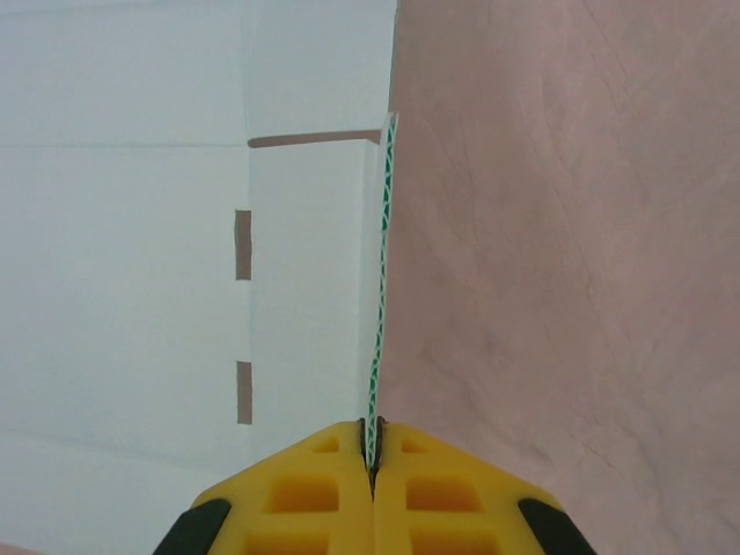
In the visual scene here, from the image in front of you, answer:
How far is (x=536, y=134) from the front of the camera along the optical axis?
0.220 metres

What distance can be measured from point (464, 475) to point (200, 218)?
0.134 metres

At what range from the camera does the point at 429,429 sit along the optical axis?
22.4cm

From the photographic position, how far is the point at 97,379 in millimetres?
185

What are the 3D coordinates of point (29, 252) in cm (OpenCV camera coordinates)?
(-14.0, -1.0, 18.3)

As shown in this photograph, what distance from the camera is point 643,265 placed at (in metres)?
0.239

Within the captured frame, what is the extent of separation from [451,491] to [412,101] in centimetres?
17.8

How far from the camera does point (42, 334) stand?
187mm

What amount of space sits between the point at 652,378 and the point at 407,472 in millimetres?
232

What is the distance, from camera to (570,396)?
0.238m

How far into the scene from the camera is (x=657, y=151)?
0.769ft

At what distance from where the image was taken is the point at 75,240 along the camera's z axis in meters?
0.176

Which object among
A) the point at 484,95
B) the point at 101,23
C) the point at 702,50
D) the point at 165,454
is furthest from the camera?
the point at 702,50

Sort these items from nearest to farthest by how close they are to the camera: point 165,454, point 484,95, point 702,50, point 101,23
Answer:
point 101,23 < point 165,454 < point 484,95 < point 702,50

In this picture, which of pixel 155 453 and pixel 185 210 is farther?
pixel 155 453

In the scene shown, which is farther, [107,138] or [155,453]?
[155,453]

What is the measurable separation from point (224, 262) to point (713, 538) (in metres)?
0.316

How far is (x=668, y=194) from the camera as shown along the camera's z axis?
23.8 centimetres

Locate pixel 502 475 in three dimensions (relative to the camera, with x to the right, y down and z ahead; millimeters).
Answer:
(20, 30, 69)

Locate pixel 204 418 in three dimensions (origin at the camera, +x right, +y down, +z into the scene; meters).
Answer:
(-0.066, 0.056, 0.180)

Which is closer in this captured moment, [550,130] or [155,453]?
[155,453]

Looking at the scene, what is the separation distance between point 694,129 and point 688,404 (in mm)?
150

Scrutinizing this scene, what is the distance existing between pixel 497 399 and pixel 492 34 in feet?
0.576
